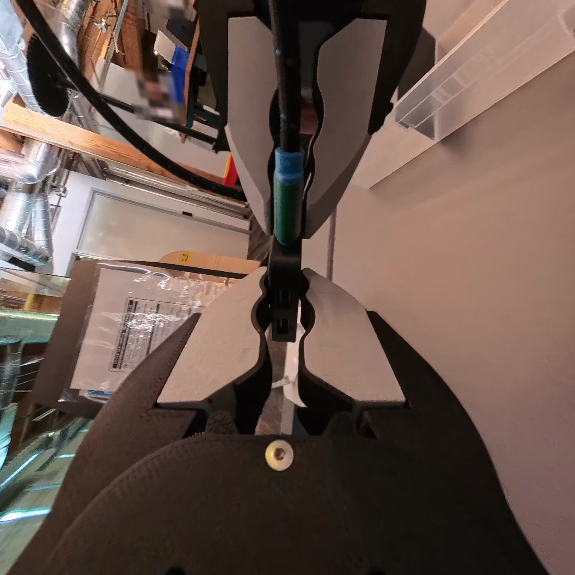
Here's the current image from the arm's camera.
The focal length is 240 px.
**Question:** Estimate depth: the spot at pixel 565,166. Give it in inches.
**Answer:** 8.5 inches

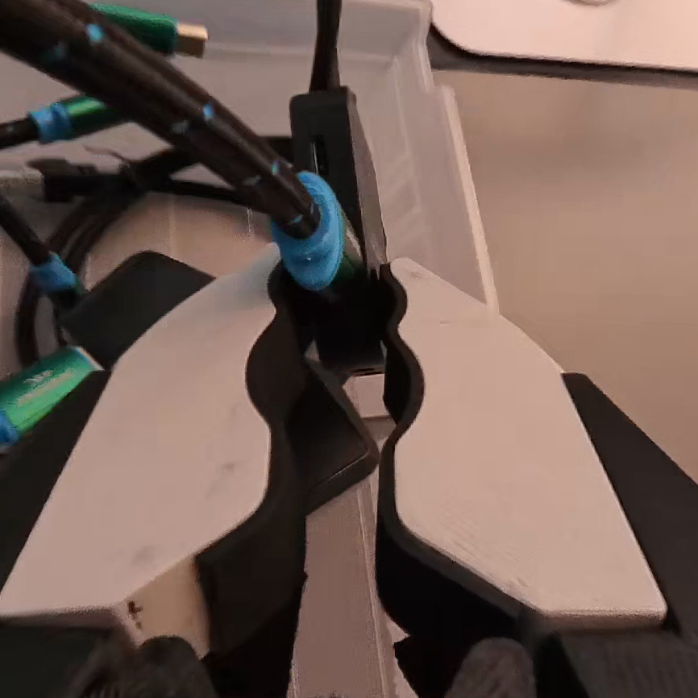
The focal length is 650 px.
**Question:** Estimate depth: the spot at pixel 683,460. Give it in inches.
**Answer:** 12.9 inches

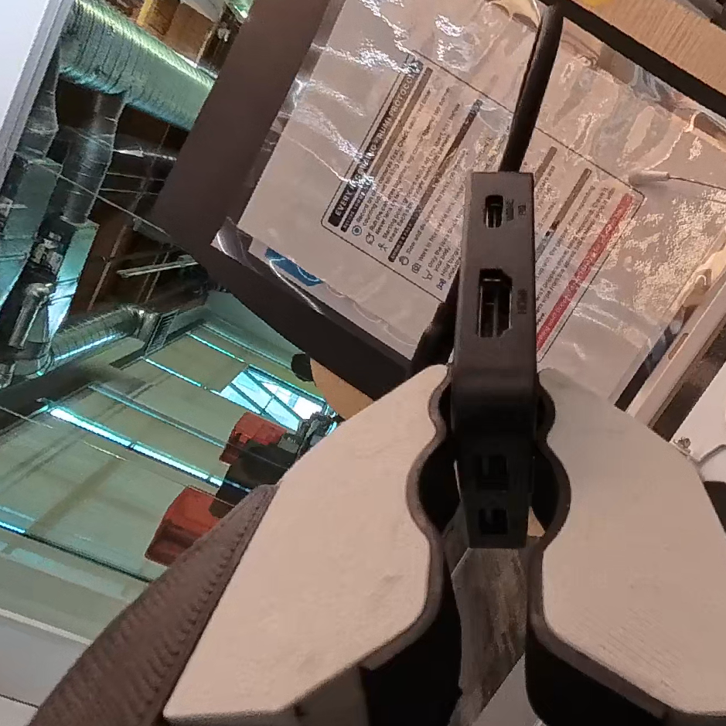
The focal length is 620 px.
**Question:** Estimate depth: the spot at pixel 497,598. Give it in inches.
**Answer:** 95.8 inches

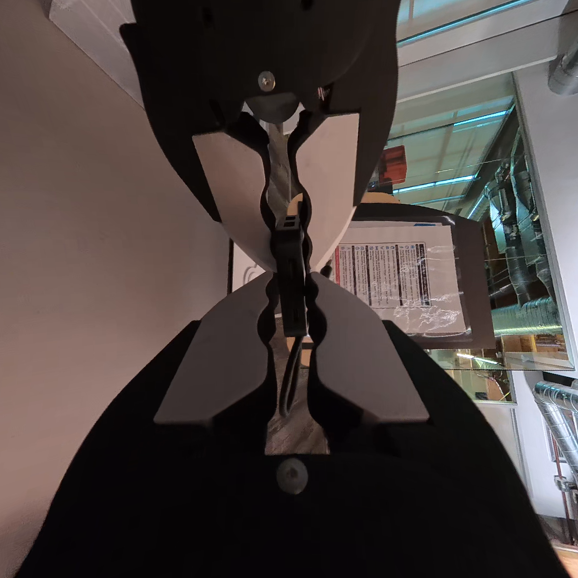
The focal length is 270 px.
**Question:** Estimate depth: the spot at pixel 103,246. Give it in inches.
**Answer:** 12.0 inches

